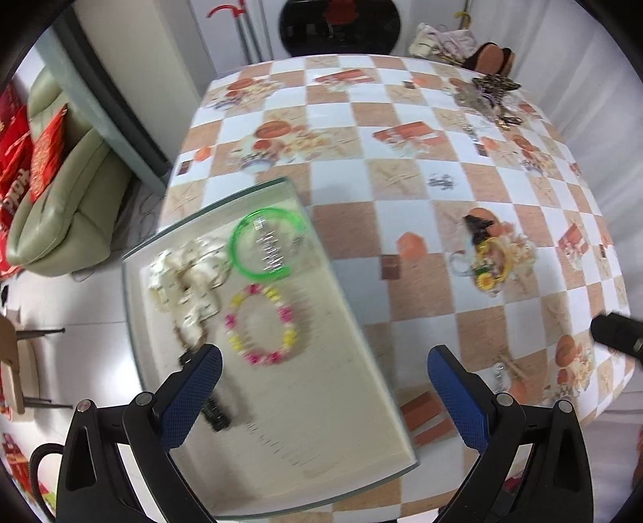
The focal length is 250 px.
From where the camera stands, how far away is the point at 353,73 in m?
0.34

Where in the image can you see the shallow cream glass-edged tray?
[346, 402]

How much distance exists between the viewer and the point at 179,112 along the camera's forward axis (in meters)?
0.66

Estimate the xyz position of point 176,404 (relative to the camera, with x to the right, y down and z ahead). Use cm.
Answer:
(-5.1, 4.5, 6.5)

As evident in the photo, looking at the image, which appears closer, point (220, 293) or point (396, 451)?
point (396, 451)

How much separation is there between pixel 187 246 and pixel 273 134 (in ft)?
0.63

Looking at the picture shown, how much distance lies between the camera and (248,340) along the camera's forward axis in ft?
0.70

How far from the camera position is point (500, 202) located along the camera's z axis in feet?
0.83

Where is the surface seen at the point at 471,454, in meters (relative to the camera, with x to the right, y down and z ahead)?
(0.151, 0.184, 0.170)

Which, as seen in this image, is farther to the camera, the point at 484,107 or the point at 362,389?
the point at 484,107

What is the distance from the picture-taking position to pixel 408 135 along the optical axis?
0.29m

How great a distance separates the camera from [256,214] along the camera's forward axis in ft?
0.79

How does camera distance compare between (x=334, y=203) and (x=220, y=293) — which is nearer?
(x=220, y=293)

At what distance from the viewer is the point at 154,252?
23.2 cm

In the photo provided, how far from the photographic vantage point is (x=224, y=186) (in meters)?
0.27

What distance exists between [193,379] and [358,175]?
0.26 meters

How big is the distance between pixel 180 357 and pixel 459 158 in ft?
1.35

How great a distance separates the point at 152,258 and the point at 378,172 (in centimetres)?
28.4
